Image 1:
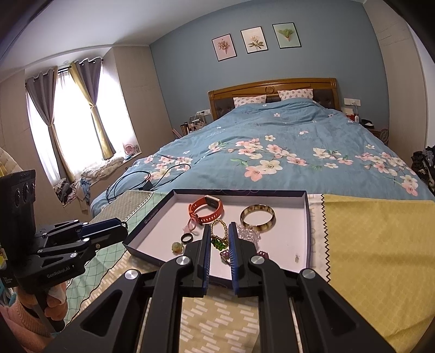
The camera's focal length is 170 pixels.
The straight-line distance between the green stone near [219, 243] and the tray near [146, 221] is 243 mm.
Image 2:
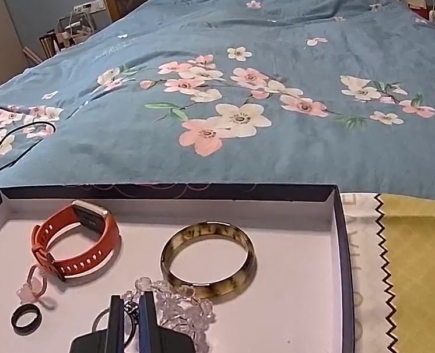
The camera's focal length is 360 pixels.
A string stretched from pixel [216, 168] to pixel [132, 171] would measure 117 mm.
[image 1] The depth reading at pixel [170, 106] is 2663 mm.
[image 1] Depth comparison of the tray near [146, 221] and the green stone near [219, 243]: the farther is the tray.
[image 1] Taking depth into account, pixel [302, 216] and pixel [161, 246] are 259 mm apart.
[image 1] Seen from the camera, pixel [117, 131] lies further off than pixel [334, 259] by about 2042 mm.
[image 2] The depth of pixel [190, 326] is 183 mm.
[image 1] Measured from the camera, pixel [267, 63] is 1676 mm away.
